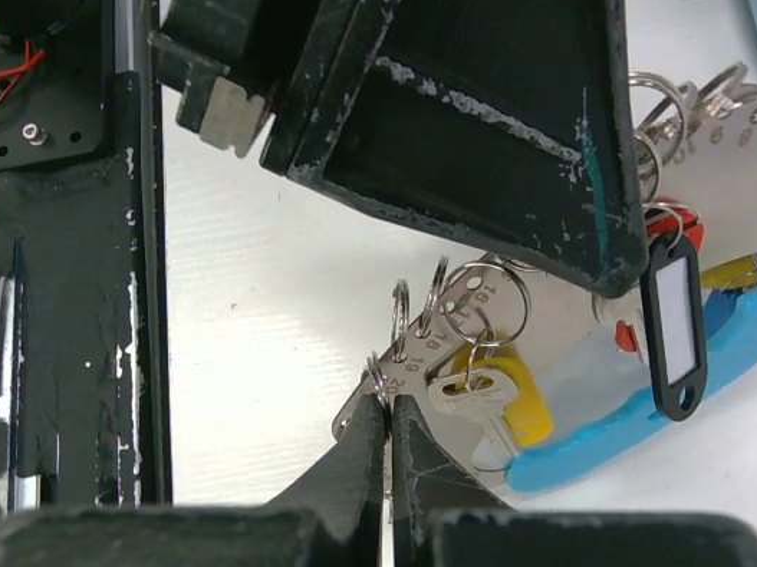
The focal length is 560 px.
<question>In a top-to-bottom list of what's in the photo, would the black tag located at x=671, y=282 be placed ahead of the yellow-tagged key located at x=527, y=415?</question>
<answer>yes</answer>
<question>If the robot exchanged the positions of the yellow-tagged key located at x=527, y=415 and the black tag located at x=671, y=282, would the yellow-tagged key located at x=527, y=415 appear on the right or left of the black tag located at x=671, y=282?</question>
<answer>right</answer>
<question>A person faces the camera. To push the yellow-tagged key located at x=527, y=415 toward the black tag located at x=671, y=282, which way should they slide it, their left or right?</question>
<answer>left</answer>
